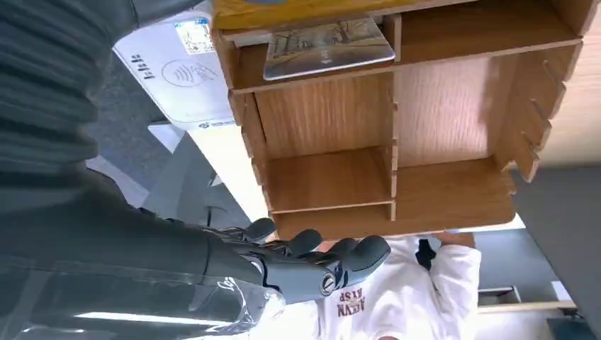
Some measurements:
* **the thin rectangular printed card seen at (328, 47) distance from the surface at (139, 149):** 176.9cm
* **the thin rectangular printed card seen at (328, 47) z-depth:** 13.6cm
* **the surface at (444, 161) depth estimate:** 27.1cm
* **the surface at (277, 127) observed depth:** 24.8cm
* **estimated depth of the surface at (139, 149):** 166.2cm
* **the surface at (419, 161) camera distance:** 27.1cm
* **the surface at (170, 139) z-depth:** 154.1cm
